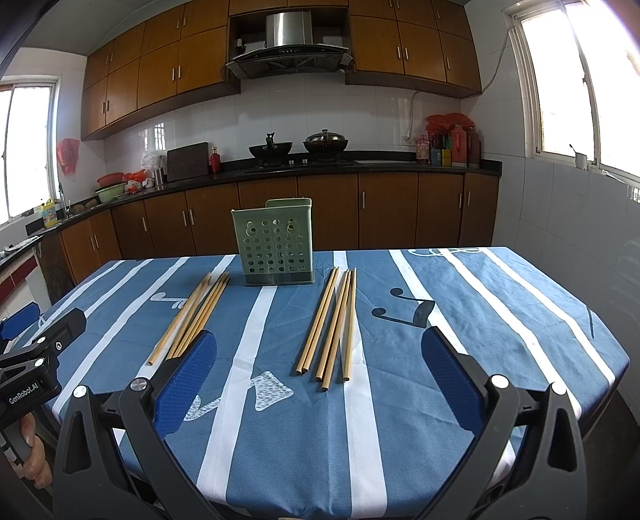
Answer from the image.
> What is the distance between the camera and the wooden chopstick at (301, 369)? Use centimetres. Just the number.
26.2
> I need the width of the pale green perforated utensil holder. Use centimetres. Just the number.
13.2
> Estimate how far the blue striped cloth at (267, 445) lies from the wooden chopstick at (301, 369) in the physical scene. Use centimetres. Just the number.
9.9
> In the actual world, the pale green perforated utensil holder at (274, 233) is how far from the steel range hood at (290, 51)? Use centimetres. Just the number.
161.5
